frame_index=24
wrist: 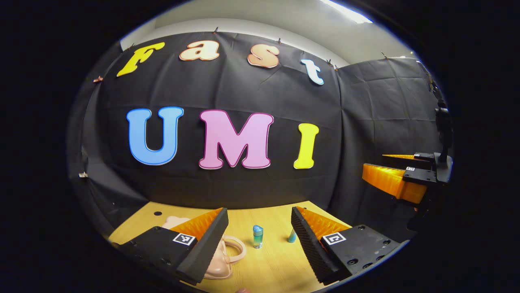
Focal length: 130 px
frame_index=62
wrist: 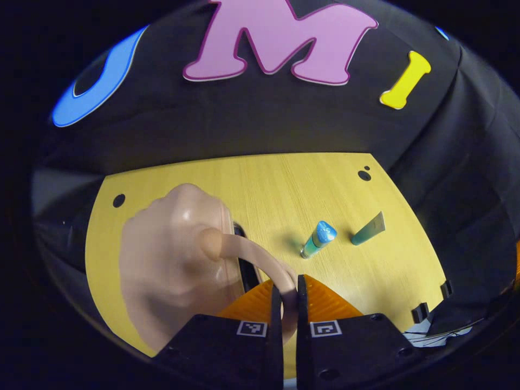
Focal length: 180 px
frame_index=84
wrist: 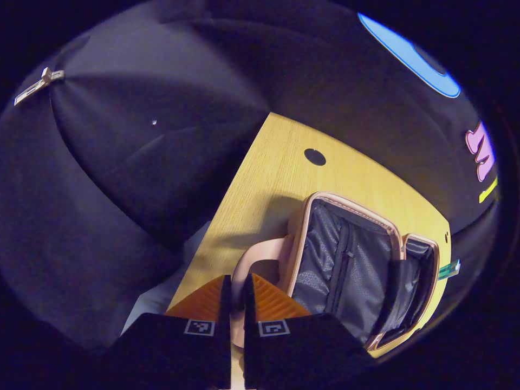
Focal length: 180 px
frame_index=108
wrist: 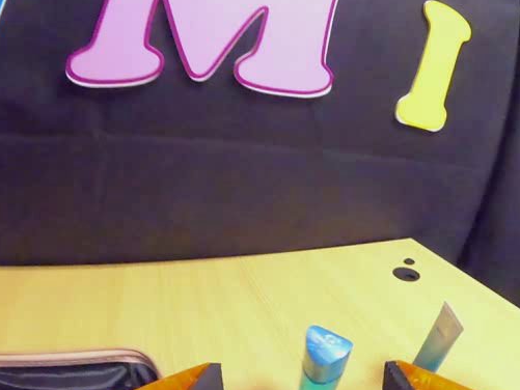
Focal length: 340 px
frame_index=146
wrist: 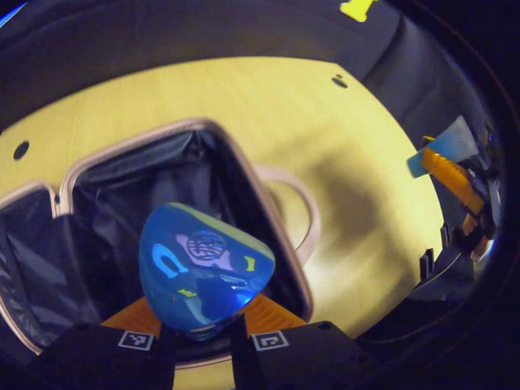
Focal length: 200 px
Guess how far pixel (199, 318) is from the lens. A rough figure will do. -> ~0.06 metres
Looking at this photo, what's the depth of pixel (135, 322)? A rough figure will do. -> ~0.07 metres
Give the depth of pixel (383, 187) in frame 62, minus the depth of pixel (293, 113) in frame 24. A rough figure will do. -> -0.20 metres
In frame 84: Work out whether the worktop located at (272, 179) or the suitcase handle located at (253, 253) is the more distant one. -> The worktop
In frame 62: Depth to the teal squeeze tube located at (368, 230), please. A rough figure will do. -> ~0.32 metres
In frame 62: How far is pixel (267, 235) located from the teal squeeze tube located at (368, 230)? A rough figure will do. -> ~0.23 metres
